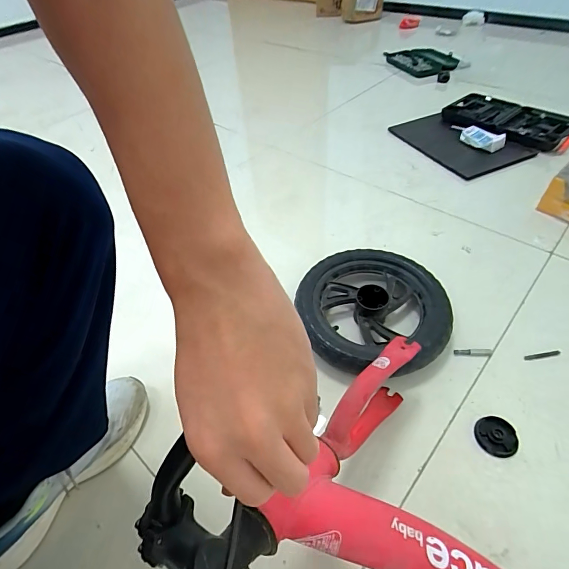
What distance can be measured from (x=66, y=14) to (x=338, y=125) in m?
1.178

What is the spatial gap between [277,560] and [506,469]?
0.320 meters

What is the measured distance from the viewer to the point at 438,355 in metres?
0.588

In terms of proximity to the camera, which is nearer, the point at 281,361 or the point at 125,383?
the point at 281,361

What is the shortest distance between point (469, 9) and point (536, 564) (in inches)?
74.74

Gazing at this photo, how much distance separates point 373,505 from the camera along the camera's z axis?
356 mm

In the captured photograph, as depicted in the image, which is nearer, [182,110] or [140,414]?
[182,110]

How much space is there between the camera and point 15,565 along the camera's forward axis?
446 millimetres

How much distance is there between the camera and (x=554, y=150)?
988 millimetres

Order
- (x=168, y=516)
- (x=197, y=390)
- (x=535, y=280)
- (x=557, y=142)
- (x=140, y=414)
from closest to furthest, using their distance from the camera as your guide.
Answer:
(x=197, y=390) < (x=168, y=516) < (x=140, y=414) < (x=535, y=280) < (x=557, y=142)

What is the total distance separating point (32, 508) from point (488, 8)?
6.895ft

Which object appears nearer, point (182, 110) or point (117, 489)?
point (182, 110)

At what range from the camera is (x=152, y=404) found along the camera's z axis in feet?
1.972

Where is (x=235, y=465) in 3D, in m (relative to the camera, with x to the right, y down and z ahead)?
(-0.024, 0.088, 0.180)

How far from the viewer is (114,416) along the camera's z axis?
0.522 meters

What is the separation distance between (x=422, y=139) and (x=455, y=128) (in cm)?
9.9

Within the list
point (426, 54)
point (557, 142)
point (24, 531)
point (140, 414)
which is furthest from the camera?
point (426, 54)

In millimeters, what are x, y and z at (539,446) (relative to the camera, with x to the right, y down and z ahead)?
(352, 224, 506)

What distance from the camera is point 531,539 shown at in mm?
441

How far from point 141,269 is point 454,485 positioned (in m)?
0.675

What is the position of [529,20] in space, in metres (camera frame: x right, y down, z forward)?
(0.847, -0.910, 1.268)

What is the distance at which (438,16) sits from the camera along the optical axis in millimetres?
1596

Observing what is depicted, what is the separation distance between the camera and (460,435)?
0.528m
